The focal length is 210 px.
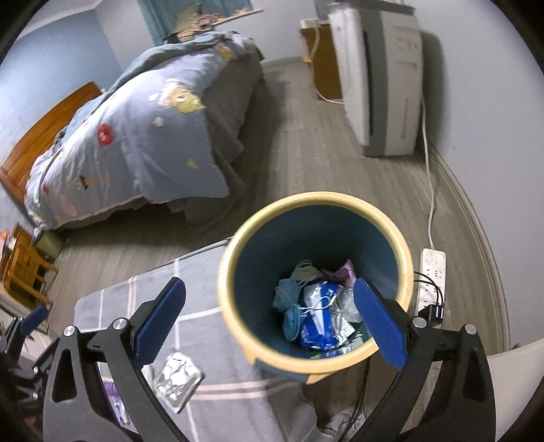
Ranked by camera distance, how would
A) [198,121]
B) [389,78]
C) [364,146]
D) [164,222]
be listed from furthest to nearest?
[164,222] > [364,146] > [389,78] > [198,121]

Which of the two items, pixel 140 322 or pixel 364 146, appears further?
pixel 364 146

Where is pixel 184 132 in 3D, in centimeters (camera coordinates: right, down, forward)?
(-19.4, -20.6, 42.0)

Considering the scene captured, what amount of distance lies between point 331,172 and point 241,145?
1.157 feet

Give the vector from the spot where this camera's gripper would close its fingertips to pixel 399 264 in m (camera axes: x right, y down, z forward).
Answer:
(0.167, 0.017, 0.099)

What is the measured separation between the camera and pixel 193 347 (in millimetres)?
256

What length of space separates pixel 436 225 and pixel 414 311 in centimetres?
27.7

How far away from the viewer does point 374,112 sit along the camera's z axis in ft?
1.86

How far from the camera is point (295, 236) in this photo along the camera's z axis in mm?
372

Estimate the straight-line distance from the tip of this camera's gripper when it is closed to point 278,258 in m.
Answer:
0.27

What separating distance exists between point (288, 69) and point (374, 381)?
259.1 centimetres

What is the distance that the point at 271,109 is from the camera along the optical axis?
1.20 m

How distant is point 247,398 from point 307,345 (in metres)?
0.20

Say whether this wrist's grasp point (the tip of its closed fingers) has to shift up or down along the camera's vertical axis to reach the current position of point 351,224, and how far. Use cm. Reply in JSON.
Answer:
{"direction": "up", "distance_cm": 3.3}

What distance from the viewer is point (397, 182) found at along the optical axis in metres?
0.62

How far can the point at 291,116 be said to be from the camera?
3.497 ft

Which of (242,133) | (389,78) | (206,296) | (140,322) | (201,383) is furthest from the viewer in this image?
(242,133)

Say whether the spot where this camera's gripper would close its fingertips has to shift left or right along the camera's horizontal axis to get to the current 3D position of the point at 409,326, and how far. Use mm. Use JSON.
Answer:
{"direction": "right", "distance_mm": 53}

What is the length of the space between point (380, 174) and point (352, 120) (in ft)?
0.96

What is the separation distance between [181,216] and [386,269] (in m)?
0.75

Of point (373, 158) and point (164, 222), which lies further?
point (164, 222)

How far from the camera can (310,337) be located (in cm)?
36.7

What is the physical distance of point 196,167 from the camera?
480 mm

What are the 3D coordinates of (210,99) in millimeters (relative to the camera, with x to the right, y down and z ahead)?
(-204, -428, 617)

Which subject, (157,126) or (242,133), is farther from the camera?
(242,133)

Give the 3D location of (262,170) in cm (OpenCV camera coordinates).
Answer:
(-2.8, -20.8, 82.5)

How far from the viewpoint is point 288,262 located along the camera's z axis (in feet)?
1.41
